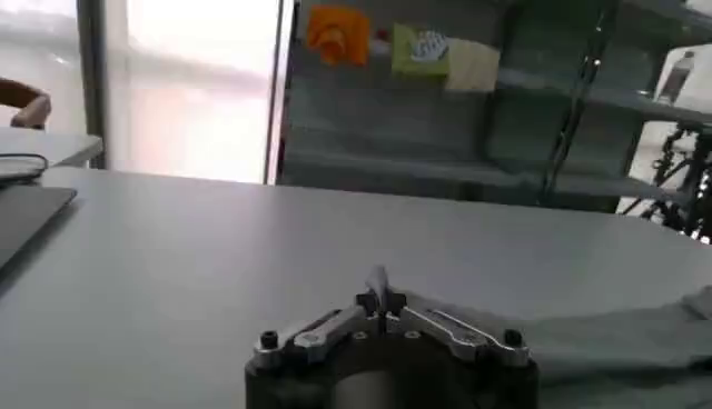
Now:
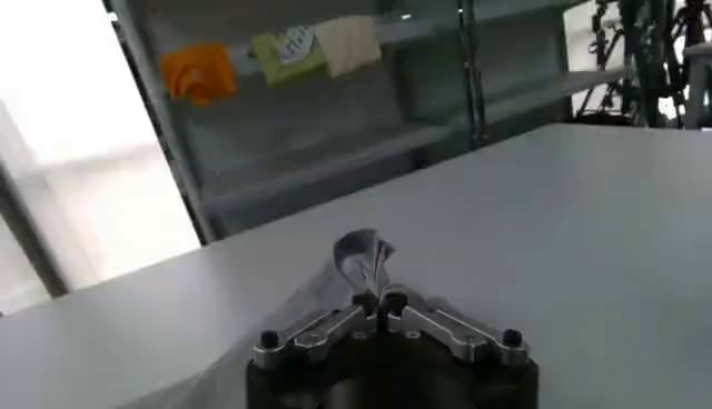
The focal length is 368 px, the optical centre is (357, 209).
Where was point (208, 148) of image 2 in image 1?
[295, 102]
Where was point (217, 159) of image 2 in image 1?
[298, 115]
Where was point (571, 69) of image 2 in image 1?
[630, 174]
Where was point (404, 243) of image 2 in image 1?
[536, 262]
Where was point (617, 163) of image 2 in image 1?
out of view
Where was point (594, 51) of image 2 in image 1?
[657, 167]
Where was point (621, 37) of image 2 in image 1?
[686, 165]
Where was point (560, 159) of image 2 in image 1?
[659, 249]
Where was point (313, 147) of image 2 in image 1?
[386, 142]
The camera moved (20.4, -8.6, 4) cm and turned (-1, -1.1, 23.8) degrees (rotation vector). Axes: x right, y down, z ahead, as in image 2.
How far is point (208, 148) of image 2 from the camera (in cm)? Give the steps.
Match in image 1: (295, 102)
Lens distortion: small
With the camera's turn undone = (295, 102) rotated by (1, 1.1, -23.8) degrees = (263, 128)
Shift in x = 263 - 208 = 55 px
Pixels from centre = 263 - 357 = -94 px
Depth = (focal length * move right - pixels from centre * move ahead) / shift = (368 * 20.4 - (-94) * 4) / 55 = (7507.2 - (-376)) / 55 = 7883.2 / 55 = 143.3 cm
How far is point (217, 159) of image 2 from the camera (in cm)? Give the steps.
Match in image 1: (298, 115)
Lens distortion: small
With the camera's turn undone = (298, 115) rotated by (1, 1.1, -23.8) degrees = (271, 139)
Shift in x = 271 - 217 = 54 px
Pixels from centre = 271 - 357 = -86 px
Depth = (focal length * move right - pixels from centre * move ahead) / shift = (368 * 20.4 - (-86) * 4) / 54 = (7507.2 - (-344)) / 54 = 7851.2 / 54 = 145.4 cm
